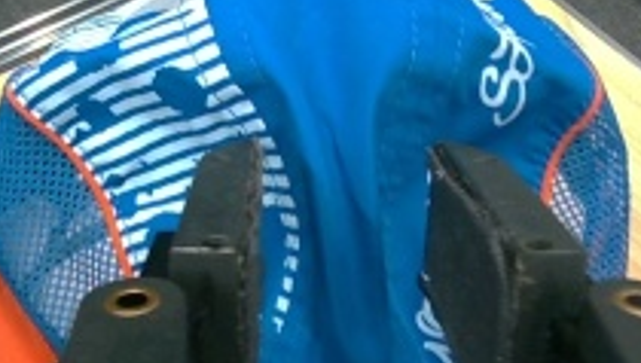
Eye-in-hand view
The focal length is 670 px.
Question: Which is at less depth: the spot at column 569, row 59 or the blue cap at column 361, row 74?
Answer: Going with the blue cap at column 361, row 74.

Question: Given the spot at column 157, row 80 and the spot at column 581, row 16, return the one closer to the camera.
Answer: The nearer one is the spot at column 157, row 80.

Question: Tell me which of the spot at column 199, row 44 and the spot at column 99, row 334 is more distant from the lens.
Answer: The spot at column 199, row 44, by depth.

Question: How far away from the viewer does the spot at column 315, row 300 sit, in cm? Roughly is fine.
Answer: 12 cm from the camera.

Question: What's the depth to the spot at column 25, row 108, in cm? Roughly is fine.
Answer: Roughly 14 cm.

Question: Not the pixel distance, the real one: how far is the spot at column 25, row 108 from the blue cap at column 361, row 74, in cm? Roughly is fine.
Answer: Estimated: 7 cm.

